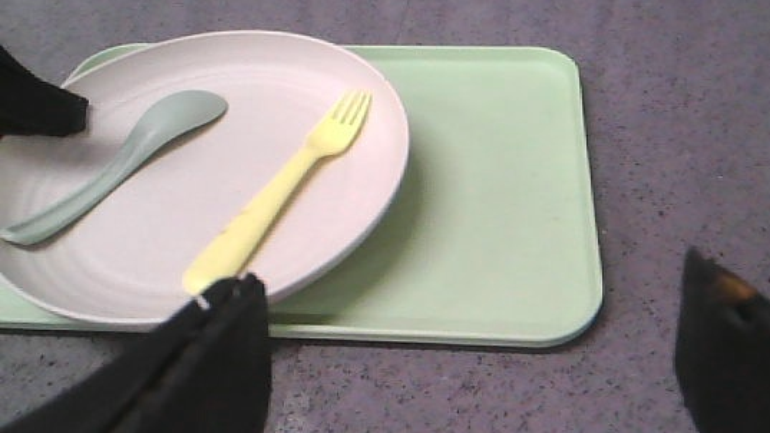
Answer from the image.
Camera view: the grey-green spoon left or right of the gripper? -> left
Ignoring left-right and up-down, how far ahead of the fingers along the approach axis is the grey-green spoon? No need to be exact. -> 36 centimetres
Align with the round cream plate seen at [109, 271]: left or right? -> left
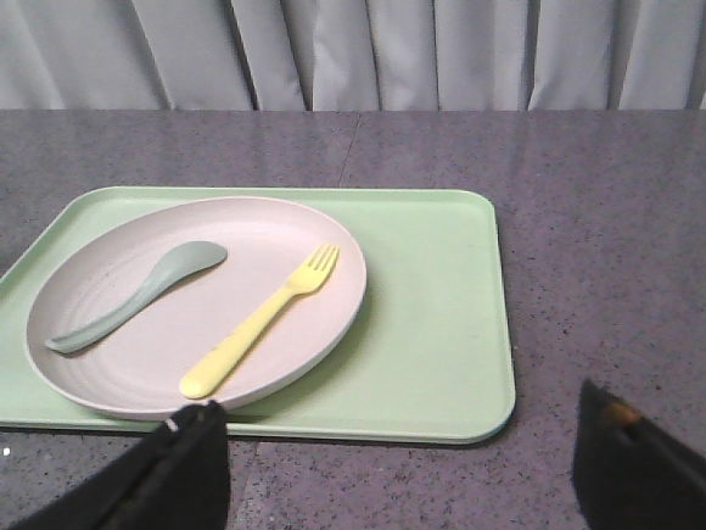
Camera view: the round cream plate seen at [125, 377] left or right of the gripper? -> left
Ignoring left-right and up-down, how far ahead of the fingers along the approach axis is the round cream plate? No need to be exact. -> 24 centimetres
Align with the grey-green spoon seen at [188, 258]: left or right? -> left
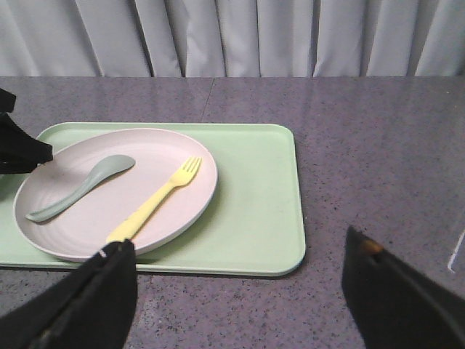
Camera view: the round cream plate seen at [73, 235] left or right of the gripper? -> left
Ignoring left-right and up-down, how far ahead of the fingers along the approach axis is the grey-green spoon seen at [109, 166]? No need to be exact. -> 33 centimetres
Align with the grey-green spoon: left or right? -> left
